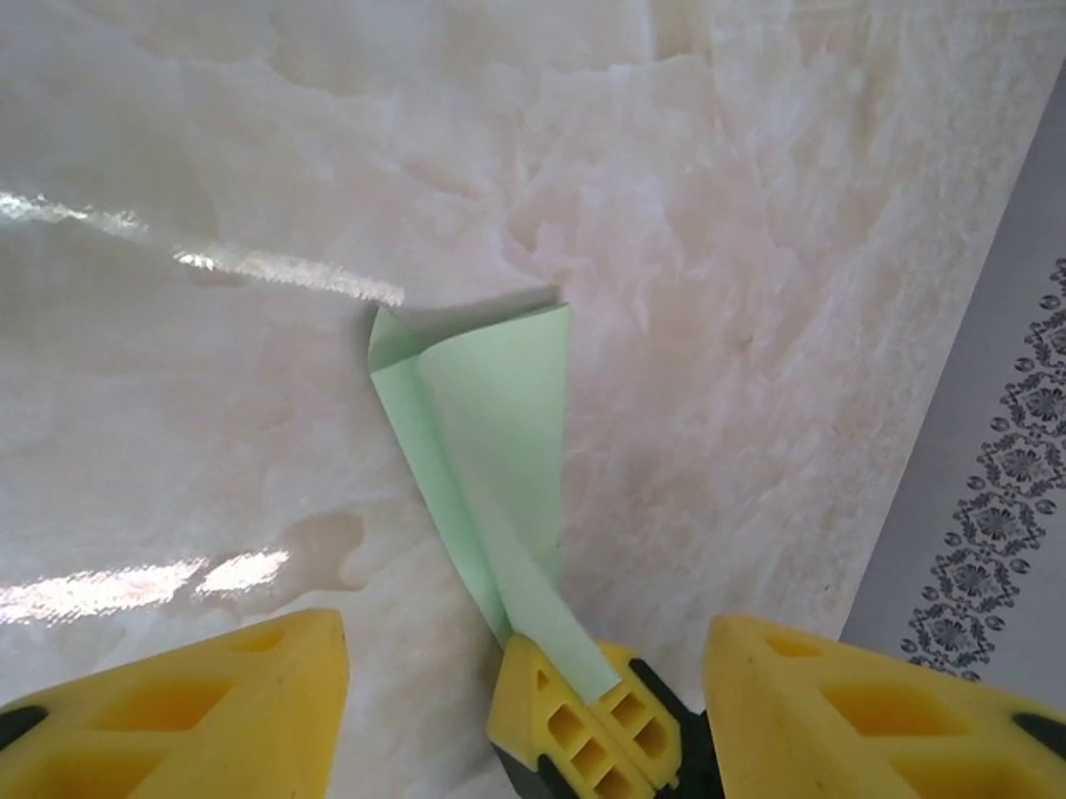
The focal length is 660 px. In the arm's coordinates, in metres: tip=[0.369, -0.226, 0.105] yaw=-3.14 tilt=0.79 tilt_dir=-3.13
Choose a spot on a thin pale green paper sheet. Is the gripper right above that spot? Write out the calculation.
Thin pale green paper sheet: pixel (475, 400)
Where the gripper would land: (250, 431)
Gap right in the image ≈ 0.065 m
Gap up in the image ≈ -0.012 m, ignoring height (the point only appears above the landing spot because of the viewpoint)
Image right, in the arm's axes = (cos(yaw), sin(yaw)) = (cos(-3.14), sin(-3.14)) = (-1.000, -0.002)
Image up, in the arm's axes = (-sin(yaw), cos(yaw)) = (0.002, -1.000)
Move = gap right · image right + gap up · image up = 0.065 · (-1.000, -0.002) + (-0.012) · (0.002, -1.000) = (-0.065, 0.012) m
New position = tip + move = (0.369, -0.226) + (-0.065, 0.012) = (0.304, -0.214) m
Distance to move = √((-0.065)² + 0.012²) = 0.066 m
Lined up (within 0.02 m)? 0.066 ≥ 0.02, so no
